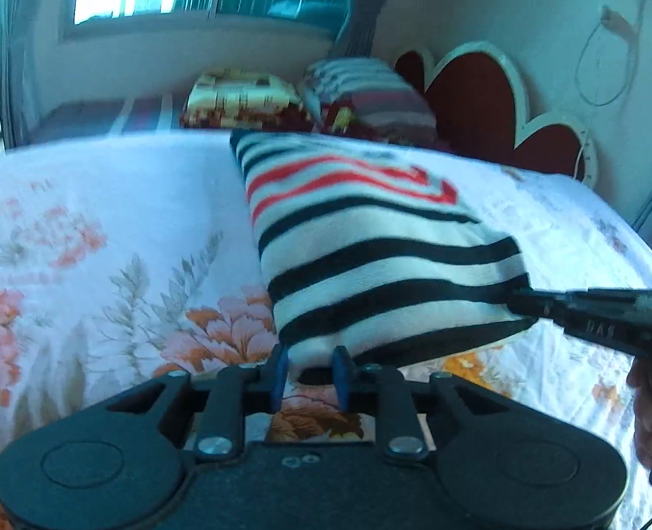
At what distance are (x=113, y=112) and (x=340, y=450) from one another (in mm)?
1620

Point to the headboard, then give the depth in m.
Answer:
(485, 96), 1.227 m

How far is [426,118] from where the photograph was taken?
1.299 m

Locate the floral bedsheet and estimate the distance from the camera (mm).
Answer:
[80,263], 197 mm

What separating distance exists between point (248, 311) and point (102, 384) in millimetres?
108

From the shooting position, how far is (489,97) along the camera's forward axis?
3.971 ft

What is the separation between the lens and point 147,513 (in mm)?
36

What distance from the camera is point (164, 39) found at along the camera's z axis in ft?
3.913

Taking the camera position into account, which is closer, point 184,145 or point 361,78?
point 184,145

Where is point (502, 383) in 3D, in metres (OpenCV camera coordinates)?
(0.134, 0.088, 0.206)

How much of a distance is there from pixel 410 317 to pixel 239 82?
1.416m

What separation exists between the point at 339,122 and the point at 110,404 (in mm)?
1344

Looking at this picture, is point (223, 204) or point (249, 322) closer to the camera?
point (249, 322)

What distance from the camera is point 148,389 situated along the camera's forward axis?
0.267 feet

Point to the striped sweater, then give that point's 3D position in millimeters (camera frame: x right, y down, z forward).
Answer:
(363, 250), at (22, -9, 191)

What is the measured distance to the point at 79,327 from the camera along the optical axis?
0.530ft

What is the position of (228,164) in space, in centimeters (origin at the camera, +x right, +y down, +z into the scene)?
(-11.0, -11.5, 34.4)

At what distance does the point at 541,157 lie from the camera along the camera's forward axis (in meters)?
1.035

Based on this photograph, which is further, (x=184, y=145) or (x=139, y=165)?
(x=184, y=145)

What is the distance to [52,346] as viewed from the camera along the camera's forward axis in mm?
144
